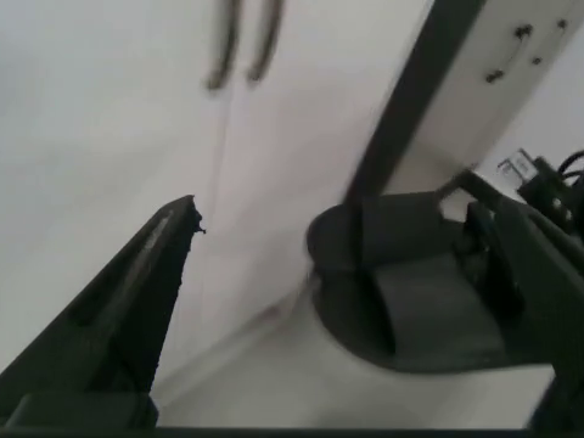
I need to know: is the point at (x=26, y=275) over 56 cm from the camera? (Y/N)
N

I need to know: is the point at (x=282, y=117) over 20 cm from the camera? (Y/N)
Y

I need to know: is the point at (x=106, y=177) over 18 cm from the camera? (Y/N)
Y

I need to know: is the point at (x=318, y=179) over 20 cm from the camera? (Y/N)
Y

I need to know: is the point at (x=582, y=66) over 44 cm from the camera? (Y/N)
Y

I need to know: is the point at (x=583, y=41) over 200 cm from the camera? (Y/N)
N

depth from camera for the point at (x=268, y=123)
41.7 cm

